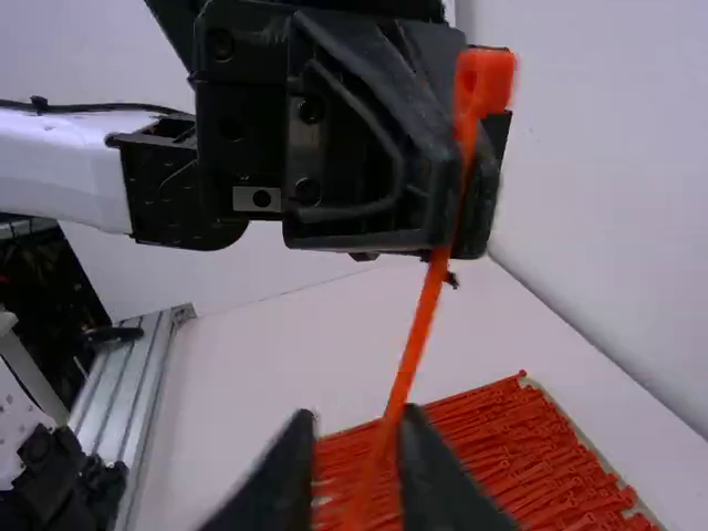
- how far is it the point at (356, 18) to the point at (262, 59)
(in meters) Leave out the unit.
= 0.028
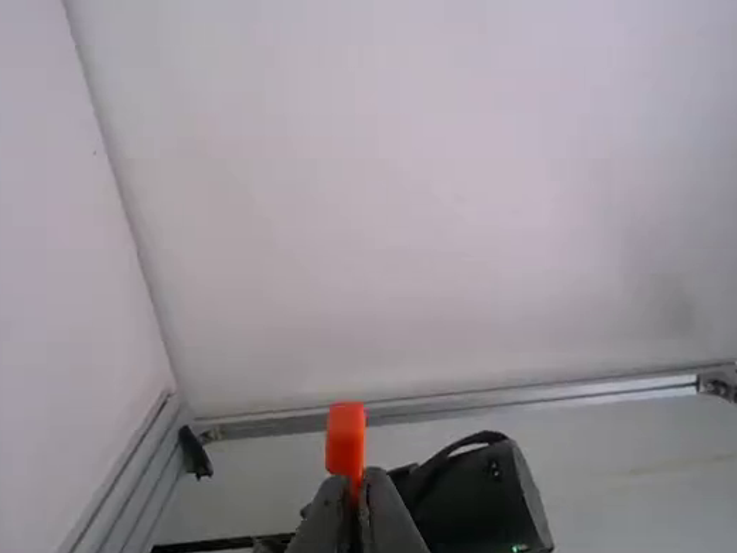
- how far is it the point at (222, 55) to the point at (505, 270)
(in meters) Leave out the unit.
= 0.570
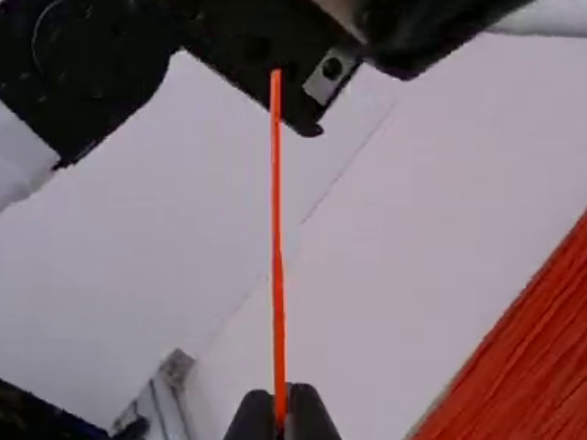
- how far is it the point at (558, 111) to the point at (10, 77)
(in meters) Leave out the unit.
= 0.588
